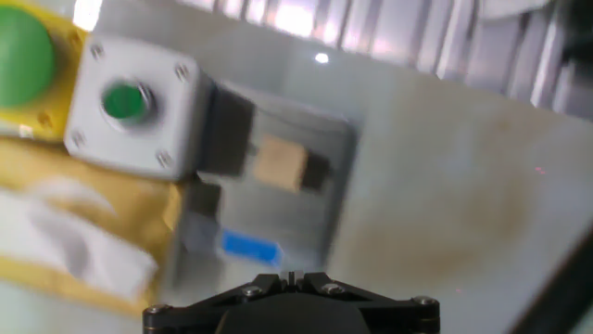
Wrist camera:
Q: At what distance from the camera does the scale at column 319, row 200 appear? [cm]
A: approximately 32 centimeters
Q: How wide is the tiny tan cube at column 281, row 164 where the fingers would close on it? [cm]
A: approximately 3 centimeters
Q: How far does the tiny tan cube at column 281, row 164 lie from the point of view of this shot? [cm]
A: approximately 28 centimeters
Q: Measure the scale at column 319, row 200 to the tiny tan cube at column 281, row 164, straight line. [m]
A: approximately 0.05 meters
